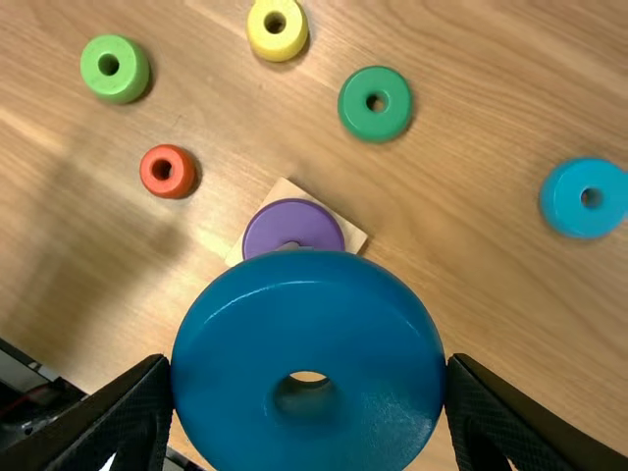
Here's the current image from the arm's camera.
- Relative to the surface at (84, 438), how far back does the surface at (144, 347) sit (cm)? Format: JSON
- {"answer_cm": 27.9}
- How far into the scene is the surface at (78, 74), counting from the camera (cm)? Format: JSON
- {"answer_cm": 32.5}
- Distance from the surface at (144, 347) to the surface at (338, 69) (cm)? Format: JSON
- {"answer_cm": 29.2}
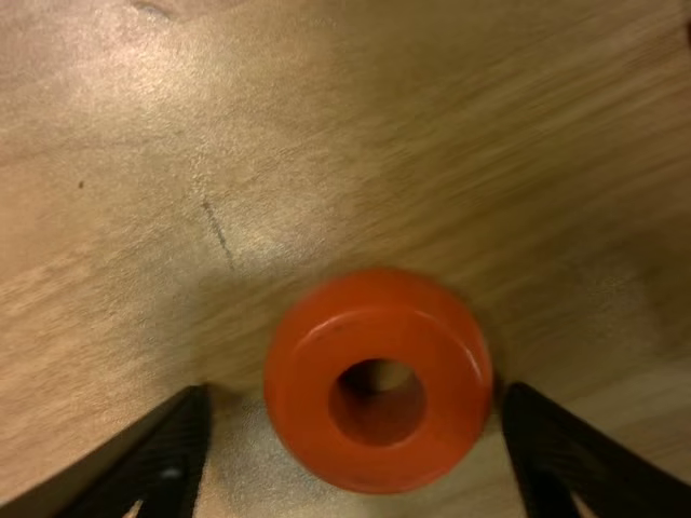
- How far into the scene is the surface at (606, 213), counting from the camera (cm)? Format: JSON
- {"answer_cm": 8.8}
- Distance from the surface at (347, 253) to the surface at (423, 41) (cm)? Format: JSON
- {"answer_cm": 4.4}
